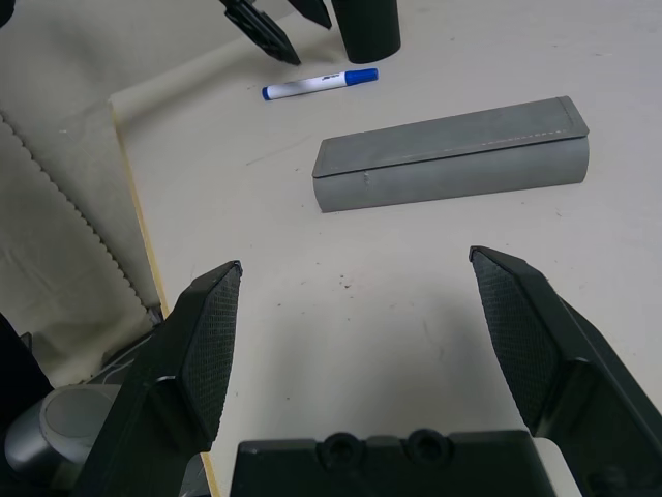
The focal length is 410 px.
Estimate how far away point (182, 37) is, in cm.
89.0
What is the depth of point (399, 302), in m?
0.198
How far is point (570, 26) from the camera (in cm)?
36.4
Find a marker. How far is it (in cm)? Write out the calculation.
Location: (348, 78)
Edges: (262, 93), (378, 73)
Span in the image = sqrt((378 - 262)^2 + (93 - 73)^2) = 118 px
Physical span ≈ 11.6 cm
Distance = focal length * physical span / span in the image = 410 * 11.6 / 118 = 40.3 cm
